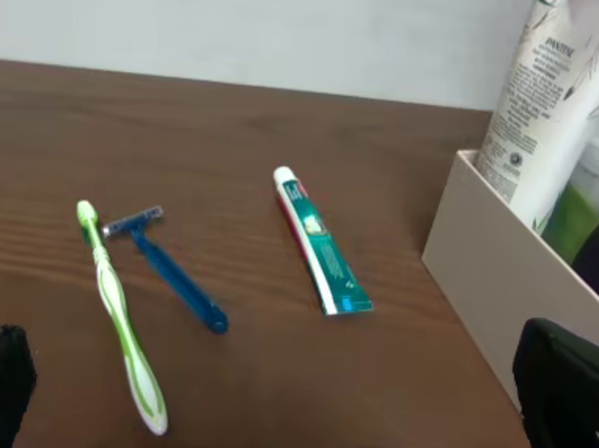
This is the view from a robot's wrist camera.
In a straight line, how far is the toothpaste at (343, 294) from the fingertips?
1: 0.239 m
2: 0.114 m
1
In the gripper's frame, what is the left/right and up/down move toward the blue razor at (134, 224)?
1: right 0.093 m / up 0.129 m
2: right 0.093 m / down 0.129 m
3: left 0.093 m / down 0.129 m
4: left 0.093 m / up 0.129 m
3
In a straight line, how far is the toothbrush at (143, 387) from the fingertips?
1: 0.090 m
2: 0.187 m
2
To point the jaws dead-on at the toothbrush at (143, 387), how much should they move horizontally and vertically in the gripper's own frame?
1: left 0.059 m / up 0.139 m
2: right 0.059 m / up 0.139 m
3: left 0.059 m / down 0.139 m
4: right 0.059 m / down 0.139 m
3
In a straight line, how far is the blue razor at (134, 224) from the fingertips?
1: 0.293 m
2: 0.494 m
1
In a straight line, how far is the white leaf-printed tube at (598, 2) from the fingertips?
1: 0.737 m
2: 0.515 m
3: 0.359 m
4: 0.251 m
4
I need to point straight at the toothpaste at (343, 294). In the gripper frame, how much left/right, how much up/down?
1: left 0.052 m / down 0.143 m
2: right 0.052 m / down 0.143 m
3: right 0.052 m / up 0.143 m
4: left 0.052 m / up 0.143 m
2
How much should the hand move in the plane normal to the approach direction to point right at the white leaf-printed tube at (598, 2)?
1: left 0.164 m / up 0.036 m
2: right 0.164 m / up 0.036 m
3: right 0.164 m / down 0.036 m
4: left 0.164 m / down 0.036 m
2
